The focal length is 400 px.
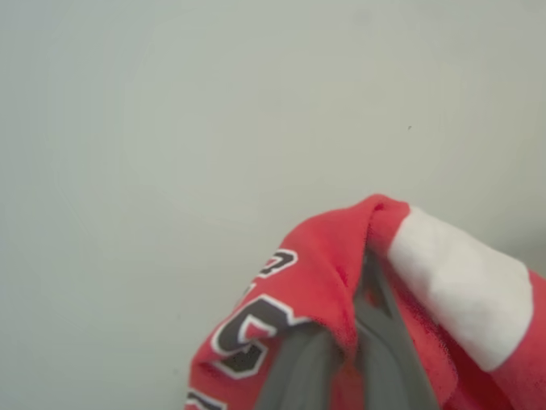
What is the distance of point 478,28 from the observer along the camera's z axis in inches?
21.86

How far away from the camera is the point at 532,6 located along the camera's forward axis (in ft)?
1.841

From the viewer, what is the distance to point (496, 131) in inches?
24.07

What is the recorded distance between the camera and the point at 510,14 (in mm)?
559

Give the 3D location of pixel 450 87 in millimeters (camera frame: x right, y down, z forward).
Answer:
(262, -178, 563)

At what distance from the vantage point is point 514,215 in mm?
663

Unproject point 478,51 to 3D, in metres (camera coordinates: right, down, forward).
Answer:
(0.308, -0.237, 0.566)

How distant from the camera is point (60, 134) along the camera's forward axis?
1.348 ft

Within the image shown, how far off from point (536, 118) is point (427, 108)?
0.241m

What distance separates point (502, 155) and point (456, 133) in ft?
0.363

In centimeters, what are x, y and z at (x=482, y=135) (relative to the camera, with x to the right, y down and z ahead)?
(34.3, -12.0, 60.8)

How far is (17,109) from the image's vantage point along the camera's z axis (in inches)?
15.74

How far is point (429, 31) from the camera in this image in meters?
0.531

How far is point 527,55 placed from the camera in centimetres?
58.3
